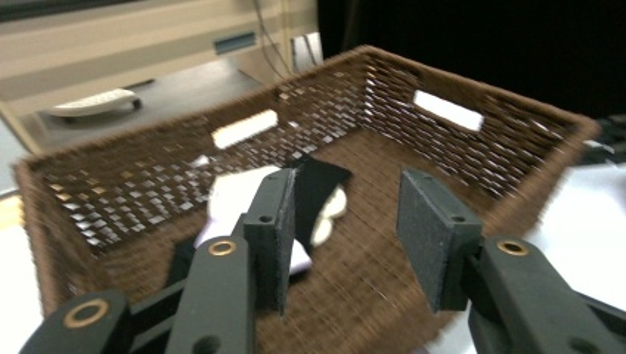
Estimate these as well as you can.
camera-to-spot at (564, 37) distance: 103.3 cm
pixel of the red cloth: No red cloth in view
the black cloth at (318, 183) observed depth: 35.0 cm
pale cloth position in the image: (235, 195)
